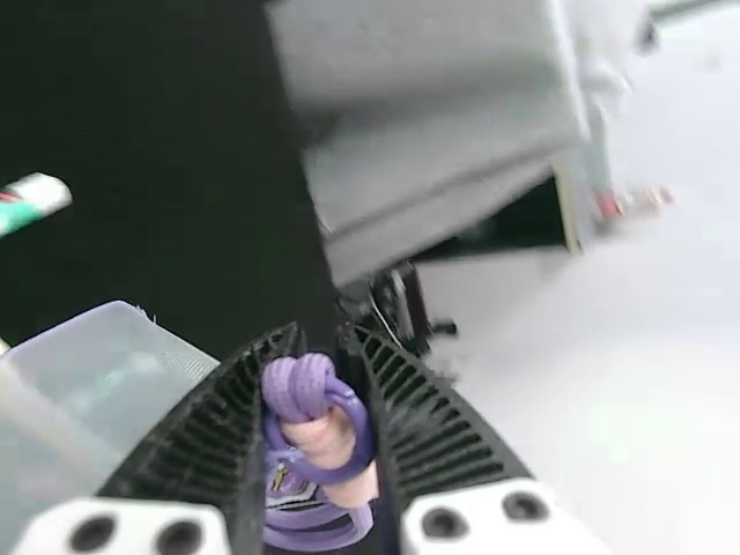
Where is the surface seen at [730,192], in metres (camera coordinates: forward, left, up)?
(1.484, -1.040, 0.225)

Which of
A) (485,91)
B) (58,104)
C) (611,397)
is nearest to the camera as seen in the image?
(58,104)

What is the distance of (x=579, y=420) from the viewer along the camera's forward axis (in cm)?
127.6

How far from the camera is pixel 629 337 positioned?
146.9 centimetres

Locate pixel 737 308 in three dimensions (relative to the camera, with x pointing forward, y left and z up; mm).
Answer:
(1373, -981, -94)

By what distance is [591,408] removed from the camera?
1.299 meters

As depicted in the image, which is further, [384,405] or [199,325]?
[199,325]

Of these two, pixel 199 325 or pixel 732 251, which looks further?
pixel 732 251

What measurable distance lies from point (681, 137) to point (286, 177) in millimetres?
1467

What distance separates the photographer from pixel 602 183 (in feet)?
5.451

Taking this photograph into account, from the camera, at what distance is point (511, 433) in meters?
1.343

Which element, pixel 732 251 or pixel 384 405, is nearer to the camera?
pixel 384 405

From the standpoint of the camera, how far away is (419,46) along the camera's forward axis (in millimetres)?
529

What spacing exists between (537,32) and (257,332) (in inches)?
14.96

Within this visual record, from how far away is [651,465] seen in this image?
1048 millimetres

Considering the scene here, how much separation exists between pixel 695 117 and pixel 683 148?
9.0 cm

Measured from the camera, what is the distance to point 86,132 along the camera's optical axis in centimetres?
37.1

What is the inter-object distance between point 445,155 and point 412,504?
527 millimetres

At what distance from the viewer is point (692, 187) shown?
1538 mm

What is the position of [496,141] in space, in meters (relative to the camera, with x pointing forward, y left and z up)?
(0.551, -0.141, 0.137)

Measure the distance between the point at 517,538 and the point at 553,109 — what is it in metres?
0.516

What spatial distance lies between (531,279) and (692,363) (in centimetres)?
56.0

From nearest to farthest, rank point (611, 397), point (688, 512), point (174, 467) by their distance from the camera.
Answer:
point (174, 467) → point (688, 512) → point (611, 397)
